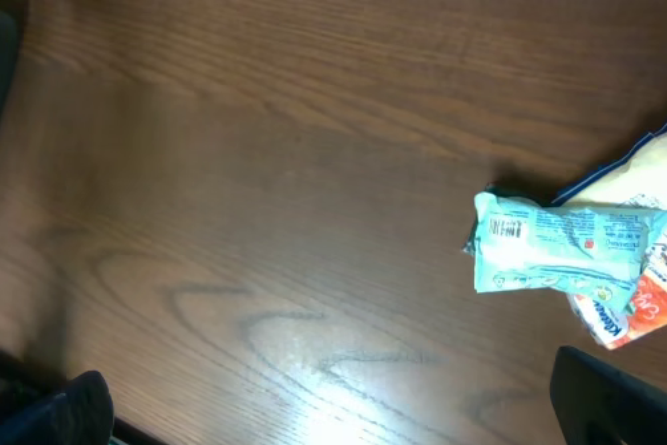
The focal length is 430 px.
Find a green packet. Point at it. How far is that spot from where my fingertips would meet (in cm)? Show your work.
Where the fingertips would meet: pixel (316, 395), depth: about 9.5 cm
Green packet: pixel (570, 247), depth: about 30.8 cm
Ahead = object depth - fingertip depth = 30.8 - 9.5 = 21.3 cm
Right of the fingertips: about 18.2 cm
Down from the fingertips: about -2.7 cm
Straight-line distance = sqrt(ahead^2 + right^2 + down^2) = sqrt(21.3^2 + 18.2^2 + (-2.7)^2) = 28.1 cm
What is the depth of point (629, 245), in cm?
29.6
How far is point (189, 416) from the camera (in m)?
0.47
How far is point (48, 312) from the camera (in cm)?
53.2
